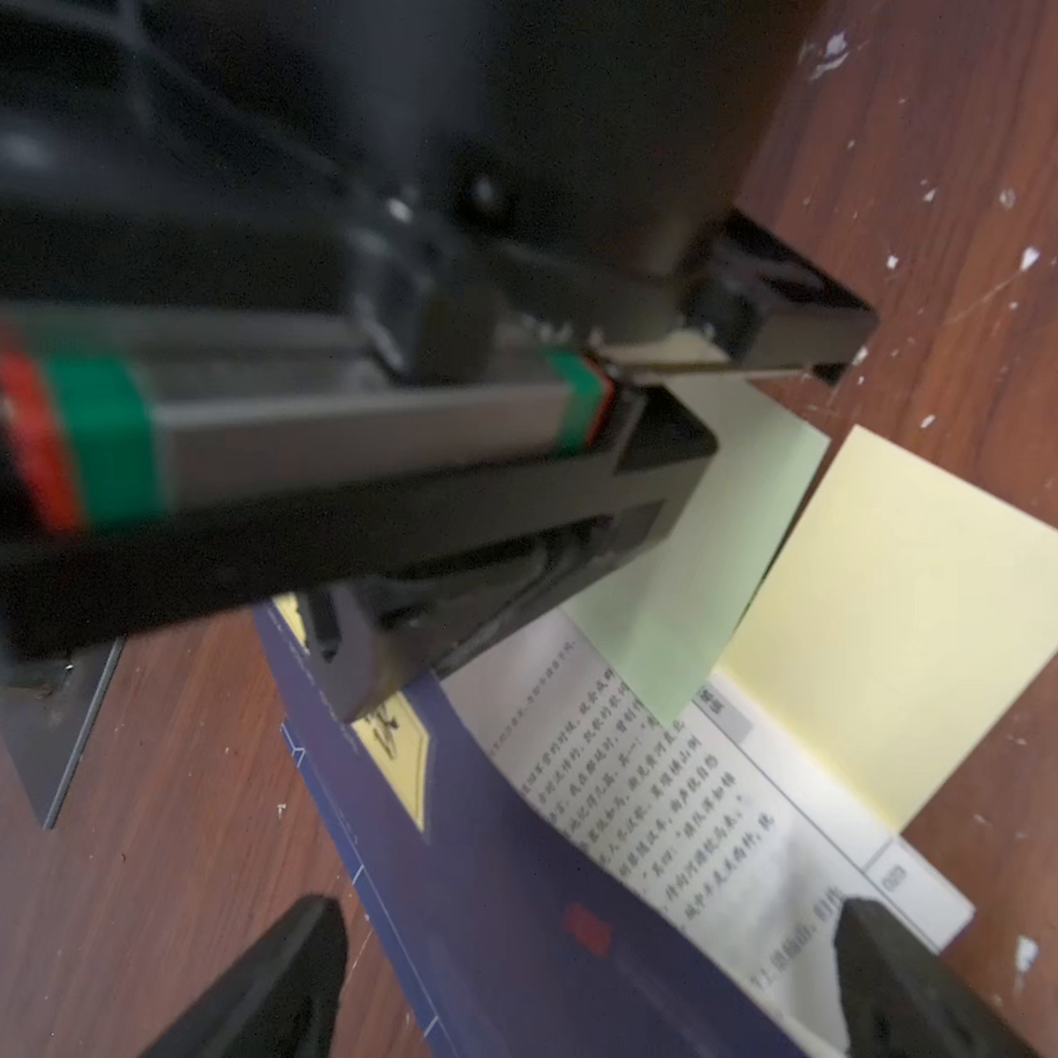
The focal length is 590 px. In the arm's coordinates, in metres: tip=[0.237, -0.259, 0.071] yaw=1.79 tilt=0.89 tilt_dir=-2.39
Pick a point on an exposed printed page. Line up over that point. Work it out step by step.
Exposed printed page: pixel (659, 786)
Spot straight below the gripper: (718, 831)
Error right in the picture ≈ -0.014 m
Error up in the picture ≈ 0.009 m
Picture right, in the arm's axes = (cos(yaw), sin(yaw)) = (cos(1.79), sin(1.79)) = (-0.217, 0.976)
Picture up, in the arm's axes = (-sin(yaw), cos(yaw)) = (-0.976, -0.217)
Move = error right × picture right + error up × picture up = -0.014 × (-0.217, 0.976) + 0.009 × (-0.976, -0.217) = (-0.006, -0.016) m
Target = tip + move = (0.237, -0.259) + (-0.006, -0.016) = (0.231, -0.275) m
Distance to move = √((-0.006)² + (-0.016)²) = 0.017 m
Lined up before the move (within 0.02 m)? 0.017 < 0.02, so yes
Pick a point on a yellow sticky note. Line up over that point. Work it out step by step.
Yellow sticky note: pixel (909, 624)
Spot straight below the gripper: (718, 831)
Error right in the picture ≈ 0.046 m
Error up in the picture ≈ 0.043 m
Picture right, in the arm's axes = (cos(yaw), sin(yaw)) = (cos(1.79), sin(1.79)) = (-0.217, 0.976)
Picture up, in the arm's axes = (-sin(yaw), cos(yaw)) = (-0.976, -0.217)
Move = error right × picture right + error up × picture up = 0.046 × (-0.217, 0.976) + 0.043 × (-0.976, -0.217) = (-0.052, 0.036) m
Target = tip + move = (0.237, -0.259) + (-0.052, 0.036) = (0.185, -0.223) m
Distance to move = √((-0.052)² + 0.036²) = 0.063 m
Lined up before the move (within 0.02 m)? 0.063 ≥ 0.02, so no
